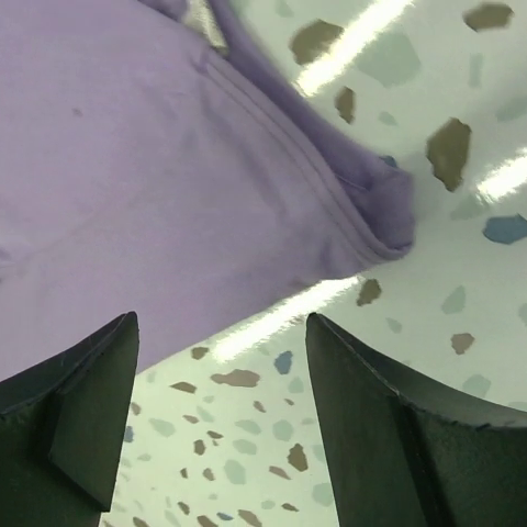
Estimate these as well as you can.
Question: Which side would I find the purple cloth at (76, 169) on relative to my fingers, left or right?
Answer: Left.

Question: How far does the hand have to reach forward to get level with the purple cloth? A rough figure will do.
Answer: 11 cm.

